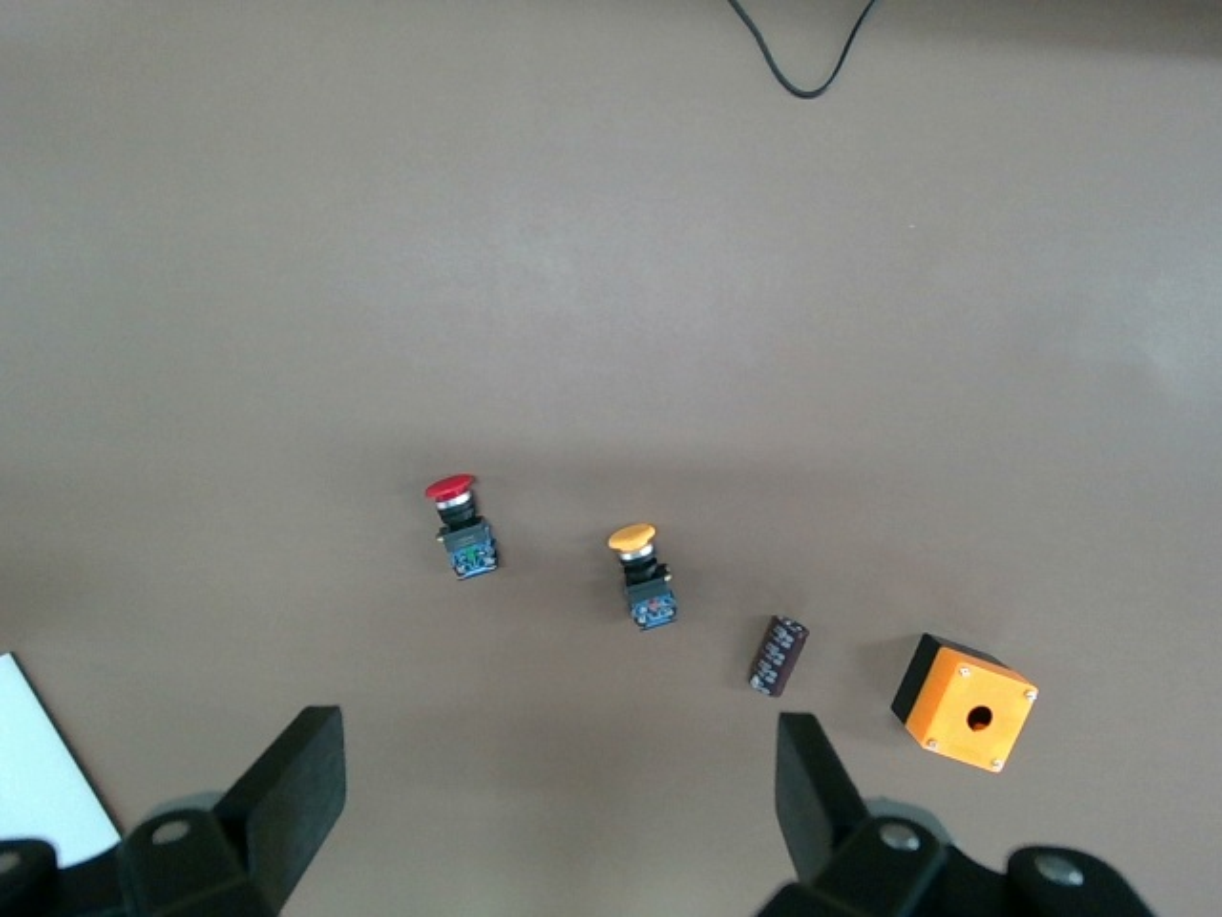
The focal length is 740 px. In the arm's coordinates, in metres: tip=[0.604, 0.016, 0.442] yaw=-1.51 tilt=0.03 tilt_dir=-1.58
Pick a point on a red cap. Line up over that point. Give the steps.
Red cap: pixel (447, 488)
Spot straight below the gripper: (581, 471)
Error right in the image: about -0.103 m
Error up in the image: about -0.007 m
Image right, in the arm's axes = (cos(yaw), sin(yaw)) = (cos(-1.51), sin(-1.51)) = (0.061, -0.998)
Image up, in the arm's axes = (-sin(yaw), cos(yaw)) = (0.998, 0.061)
Move = error right * image right + error up * image up = -0.103 * (0.061, -0.998) + (-0.007) * (0.998, 0.061) = (-0.013, 0.102) m
New position = tip + move = (0.604, 0.016) + (-0.013, 0.102) = (0.591, 0.118) m
Length of the move = sqrt((-0.013)^2 + 0.102^2) = 0.103 m
Lined up to begin with (within 0.02 m)? 0.103 >= 0.02, so no
